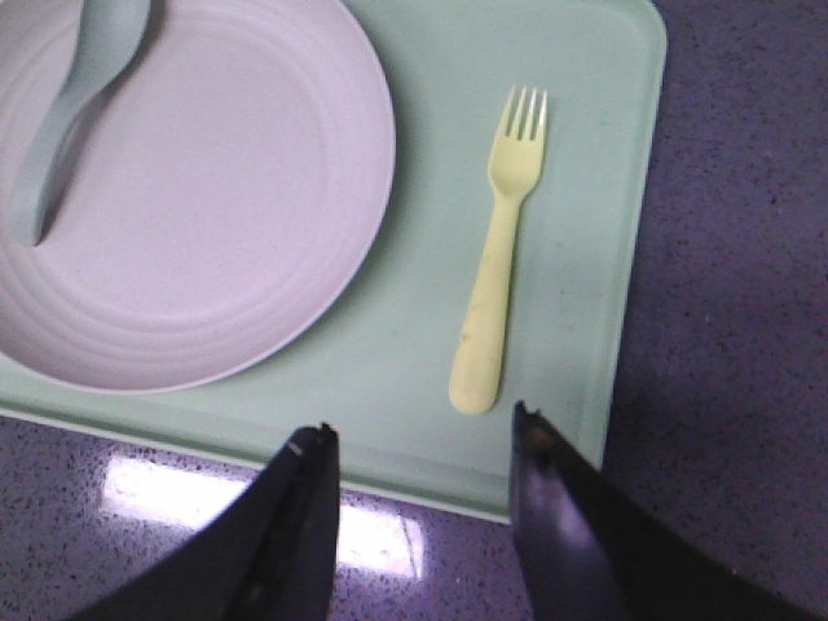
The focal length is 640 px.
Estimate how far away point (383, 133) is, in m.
0.294
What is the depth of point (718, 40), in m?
0.324
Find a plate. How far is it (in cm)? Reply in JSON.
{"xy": [228, 184], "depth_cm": 32.0}
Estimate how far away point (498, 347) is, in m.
0.296
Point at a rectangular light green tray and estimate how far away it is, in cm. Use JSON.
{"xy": [366, 371], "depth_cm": 30.1}
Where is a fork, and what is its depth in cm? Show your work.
Pixel: (515, 158)
Opposite edges: (467, 413), (529, 92)
Apparent span = √((529 - 467)² + (413 - 92)²) = 327 px
Actual span ≈ 16.3 cm
Distance from the camera = focal length × actual span / apparent span = 640 × 16.3 / 327 = 31.9 cm
